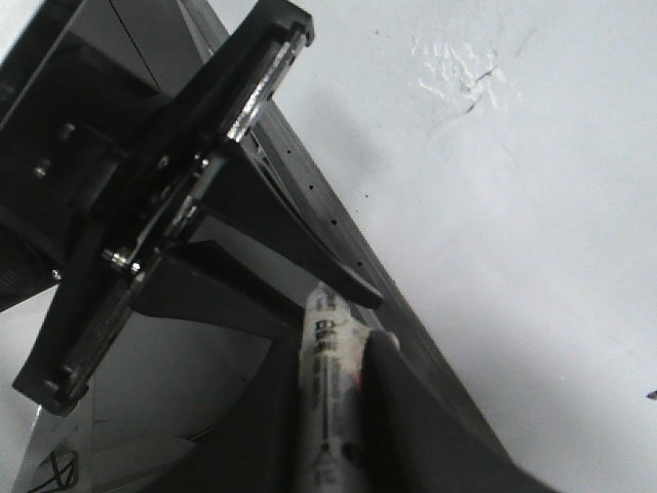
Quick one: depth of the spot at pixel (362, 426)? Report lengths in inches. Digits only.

3.5

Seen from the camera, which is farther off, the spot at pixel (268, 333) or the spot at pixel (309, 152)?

spot at pixel (309, 152)

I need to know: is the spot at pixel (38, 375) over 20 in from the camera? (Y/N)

N

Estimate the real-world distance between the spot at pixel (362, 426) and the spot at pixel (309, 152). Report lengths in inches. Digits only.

9.9

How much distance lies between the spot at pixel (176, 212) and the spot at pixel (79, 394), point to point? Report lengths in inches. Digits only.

3.0

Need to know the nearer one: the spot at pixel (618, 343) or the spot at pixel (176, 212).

spot at pixel (176, 212)

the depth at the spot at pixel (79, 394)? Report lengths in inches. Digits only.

7.1

